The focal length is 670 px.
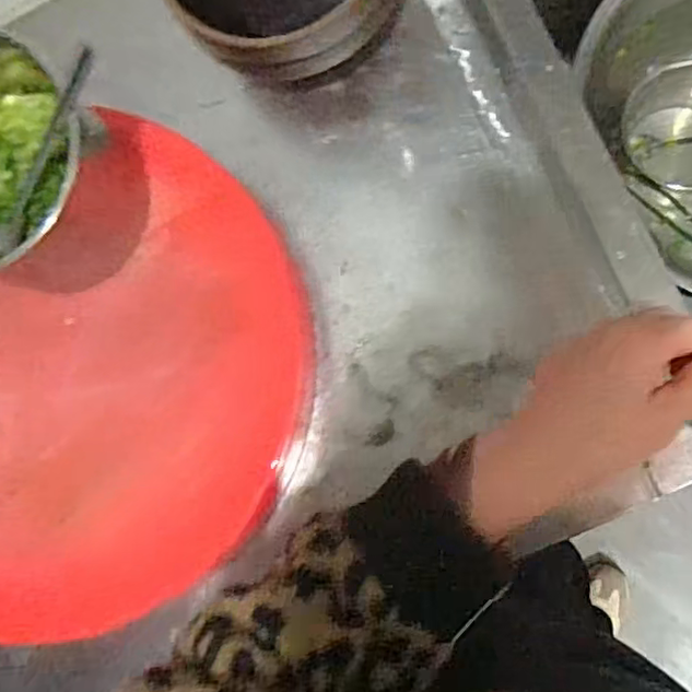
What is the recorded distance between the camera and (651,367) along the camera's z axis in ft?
1.009

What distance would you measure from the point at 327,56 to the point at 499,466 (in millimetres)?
339

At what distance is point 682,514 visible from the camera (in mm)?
1119

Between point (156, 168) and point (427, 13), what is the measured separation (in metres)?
0.244

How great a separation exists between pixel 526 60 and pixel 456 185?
120 mm

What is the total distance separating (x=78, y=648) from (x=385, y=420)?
0.318 meters

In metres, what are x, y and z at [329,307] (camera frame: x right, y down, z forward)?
(-0.009, -0.029, 0.535)

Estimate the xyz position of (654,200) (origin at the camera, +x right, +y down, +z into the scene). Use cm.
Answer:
(33.0, -15.4, 67.7)

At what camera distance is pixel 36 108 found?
20.29 inches

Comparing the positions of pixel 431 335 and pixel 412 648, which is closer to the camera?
pixel 412 648

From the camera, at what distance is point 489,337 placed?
500mm

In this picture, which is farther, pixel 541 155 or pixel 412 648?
pixel 541 155

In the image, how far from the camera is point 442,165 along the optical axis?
531 millimetres

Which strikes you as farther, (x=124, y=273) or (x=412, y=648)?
(x=124, y=273)

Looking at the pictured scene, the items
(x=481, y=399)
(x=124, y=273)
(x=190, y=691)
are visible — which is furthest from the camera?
(x=124, y=273)

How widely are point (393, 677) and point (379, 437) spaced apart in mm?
220

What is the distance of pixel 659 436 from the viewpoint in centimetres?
31.0

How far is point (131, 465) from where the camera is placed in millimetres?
529

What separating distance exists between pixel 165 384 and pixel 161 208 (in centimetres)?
13.3

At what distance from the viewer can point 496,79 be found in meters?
0.533

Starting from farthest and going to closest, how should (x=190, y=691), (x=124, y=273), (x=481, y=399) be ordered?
1. (x=124, y=273)
2. (x=481, y=399)
3. (x=190, y=691)

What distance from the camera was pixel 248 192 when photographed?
0.543 meters

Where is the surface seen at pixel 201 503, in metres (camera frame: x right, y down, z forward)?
(-0.104, 0.119, 0.512)
